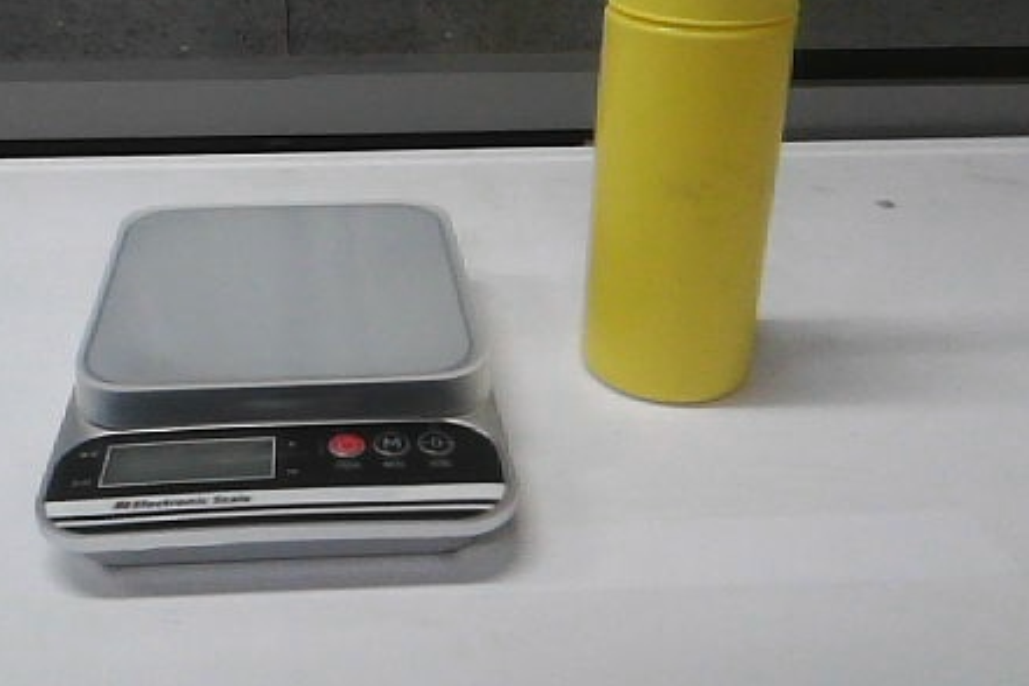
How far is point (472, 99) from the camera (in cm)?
67.2
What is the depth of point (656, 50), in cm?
37.8
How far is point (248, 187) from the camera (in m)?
0.617
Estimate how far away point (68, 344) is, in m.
0.468
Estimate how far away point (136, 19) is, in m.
0.629
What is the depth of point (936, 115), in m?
0.676
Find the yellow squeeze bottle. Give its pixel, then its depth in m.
(703, 8), 0.368 m
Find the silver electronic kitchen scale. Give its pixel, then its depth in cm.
(278, 416), 37.8 cm
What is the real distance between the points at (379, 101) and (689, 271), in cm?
30.6
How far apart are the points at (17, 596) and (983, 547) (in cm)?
29.0
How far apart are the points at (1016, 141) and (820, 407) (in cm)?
33.5
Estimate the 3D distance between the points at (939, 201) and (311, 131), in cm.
34.0
